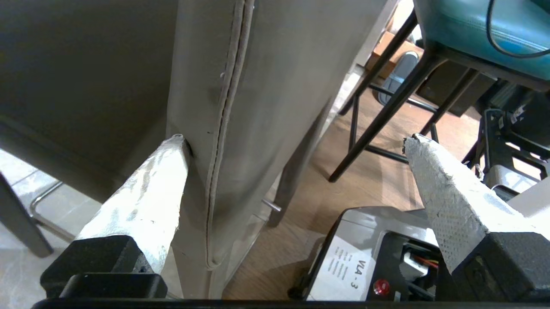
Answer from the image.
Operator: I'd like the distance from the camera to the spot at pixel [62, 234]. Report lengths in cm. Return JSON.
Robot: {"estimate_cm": 69.5}
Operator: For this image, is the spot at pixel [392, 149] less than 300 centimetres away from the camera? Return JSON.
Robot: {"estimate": true}
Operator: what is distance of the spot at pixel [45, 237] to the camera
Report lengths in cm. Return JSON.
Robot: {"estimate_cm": 68.0}
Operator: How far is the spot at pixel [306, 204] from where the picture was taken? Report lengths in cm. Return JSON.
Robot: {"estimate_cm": 95.5}
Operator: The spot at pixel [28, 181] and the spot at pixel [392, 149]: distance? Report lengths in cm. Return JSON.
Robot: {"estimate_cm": 134.5}
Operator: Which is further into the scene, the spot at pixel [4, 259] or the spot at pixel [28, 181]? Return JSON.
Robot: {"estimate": "spot at pixel [28, 181]"}
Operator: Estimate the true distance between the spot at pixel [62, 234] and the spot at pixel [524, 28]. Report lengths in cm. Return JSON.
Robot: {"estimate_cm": 114.9}
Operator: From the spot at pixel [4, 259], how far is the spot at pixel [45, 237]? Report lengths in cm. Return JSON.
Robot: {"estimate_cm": 8.0}
